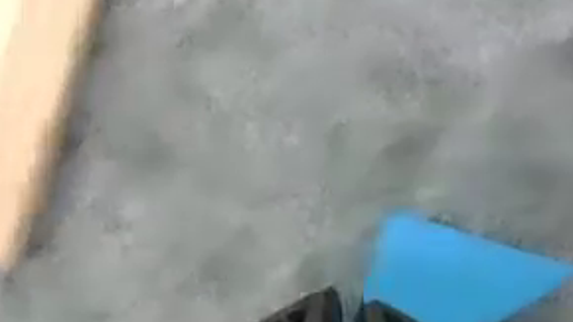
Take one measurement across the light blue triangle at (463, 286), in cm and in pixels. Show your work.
Physical size ~ 2.7 cm
Edges: (371, 258), (526, 306)
Size in the image = sqrt((526 - 371)**2 + (306 - 258)**2) = 162 px
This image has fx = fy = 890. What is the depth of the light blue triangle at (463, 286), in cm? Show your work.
Distance = focal length * physical size / size in the image = 890 * 2.7 / 162 = 14.8 cm
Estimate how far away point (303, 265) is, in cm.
15.1
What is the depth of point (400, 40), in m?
0.165
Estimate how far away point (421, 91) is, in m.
0.164
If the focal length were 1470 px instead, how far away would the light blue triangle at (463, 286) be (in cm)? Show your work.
Distance = focal length * physical size / size in the image = 1470 * 2.7 / 162 = 24.5 cm
